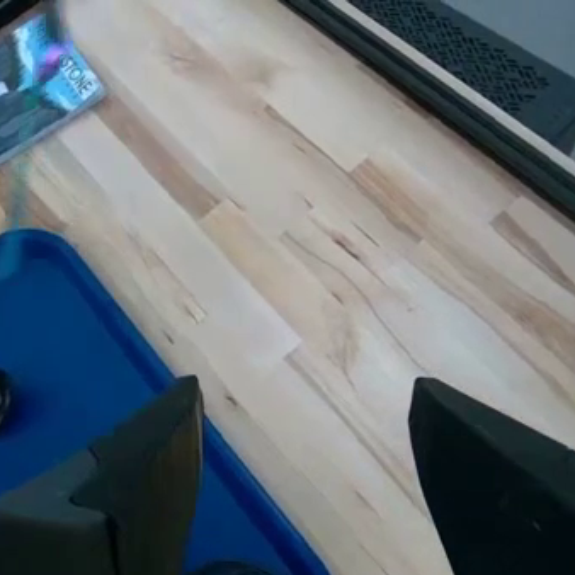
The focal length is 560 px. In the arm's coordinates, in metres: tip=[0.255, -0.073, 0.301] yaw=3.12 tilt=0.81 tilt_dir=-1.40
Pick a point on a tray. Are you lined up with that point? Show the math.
Tray: pixel (36, 324)
Where the gripper would land if lowered straight down: (361, 523)
Offset right in the picture ≈ -0.272 m
Offset up in the picture ≈ 0.167 m
Picture right, in the arm's axes = (cos(yaw), sin(yaw)) = (cos(3.12), sin(3.12)) = (-1.000, 0.022)
Picture up, in the arm's axes = (-sin(yaw), cos(yaw)) = (-0.022, -1.000)
Move = offset right × picture right + offset up × picture up = -0.272 × (-1.000, 0.022) + 0.167 × (-0.022, -1.000) = (0.268, -0.173) m
New position = tip + move = (0.255, -0.073) + (0.268, -0.173) = (0.523, -0.246) m
Length of the move = √(0.268² + (-0.173)²) = 0.319 m
Lined up (within 0.02 m)? 0.319 ≥ 0.02, so no
